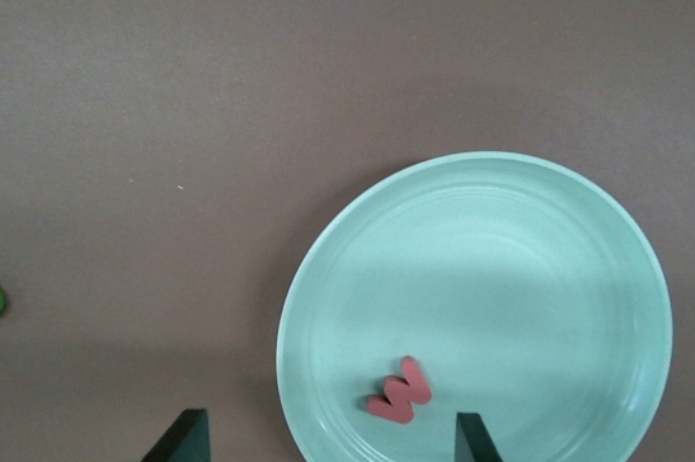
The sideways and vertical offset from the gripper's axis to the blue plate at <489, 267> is 7.5 cm right and 4.0 cm up.
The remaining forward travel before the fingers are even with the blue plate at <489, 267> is 9.7 cm.
